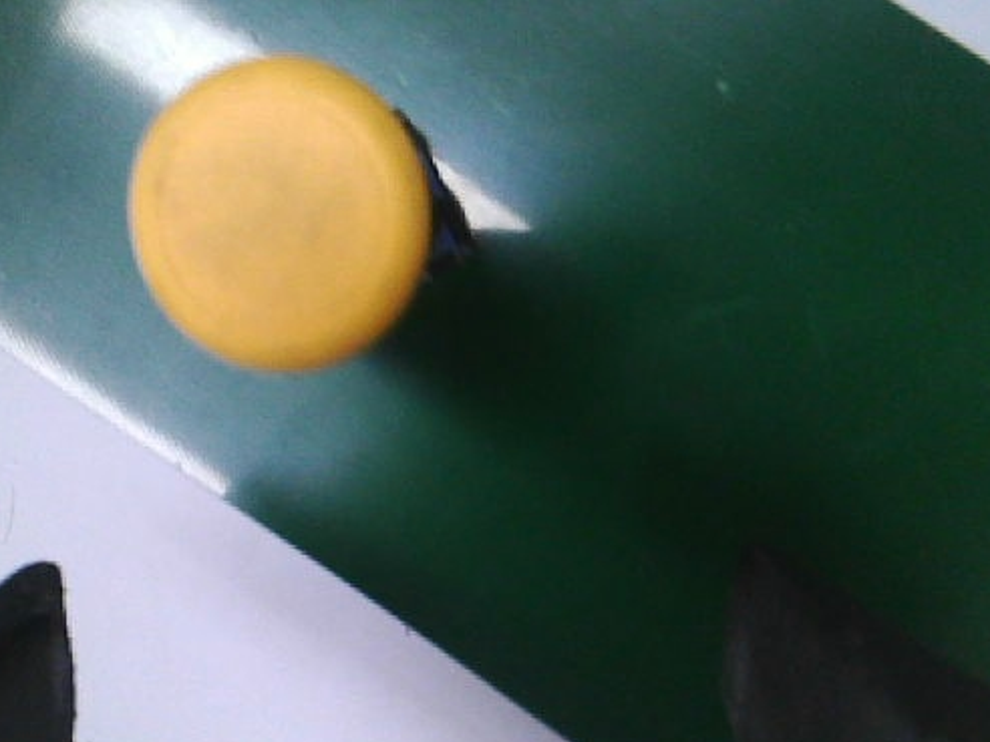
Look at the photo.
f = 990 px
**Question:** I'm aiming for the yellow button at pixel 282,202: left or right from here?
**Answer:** left

